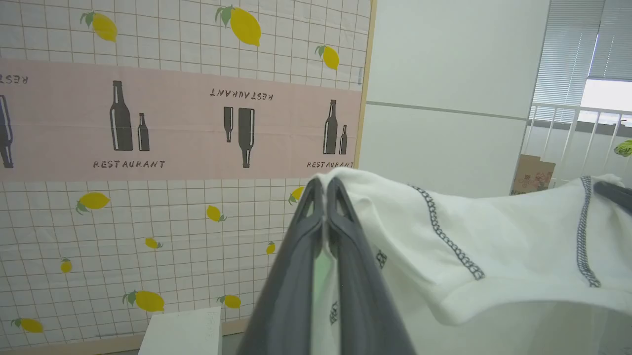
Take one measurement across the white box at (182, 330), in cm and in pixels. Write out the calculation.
Physical size ≈ 23.6 cm
Edges: (146, 330), (222, 330)
Size in the image = 222 - 146 = 76 px
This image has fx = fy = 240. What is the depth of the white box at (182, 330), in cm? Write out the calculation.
Distance from the camera = focal length × physical size / size in the image = 240 × 23.6 / 76 = 74.5 cm
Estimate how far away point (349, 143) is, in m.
0.843
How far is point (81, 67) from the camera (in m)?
0.561
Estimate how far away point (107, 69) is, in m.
0.580
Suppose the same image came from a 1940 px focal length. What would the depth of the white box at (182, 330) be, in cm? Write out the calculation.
Distance from the camera = focal length × physical size / size in the image = 1940 × 23.6 / 76 = 602.4 cm
